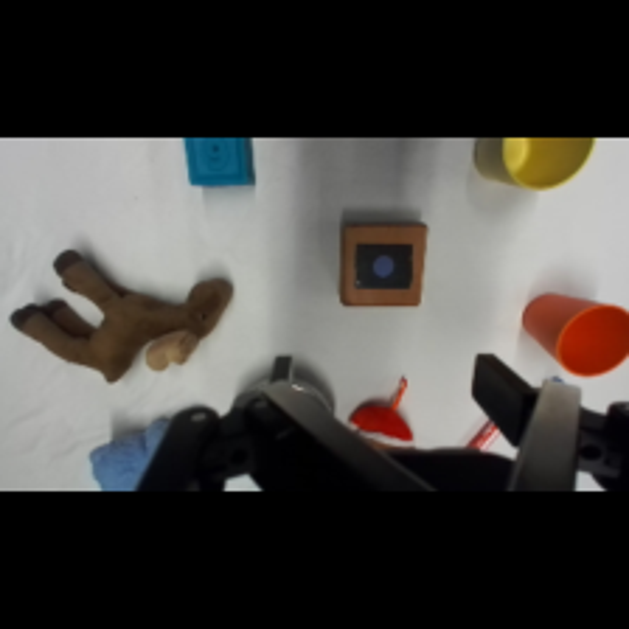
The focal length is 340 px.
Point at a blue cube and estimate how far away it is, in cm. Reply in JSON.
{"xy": [220, 161], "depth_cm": 32.1}
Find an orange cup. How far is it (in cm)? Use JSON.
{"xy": [579, 335], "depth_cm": 39.8}
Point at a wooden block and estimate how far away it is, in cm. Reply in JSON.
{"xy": [383, 262], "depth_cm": 36.1}
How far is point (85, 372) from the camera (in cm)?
43.9
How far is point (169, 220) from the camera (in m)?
0.383
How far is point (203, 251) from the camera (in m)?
0.393
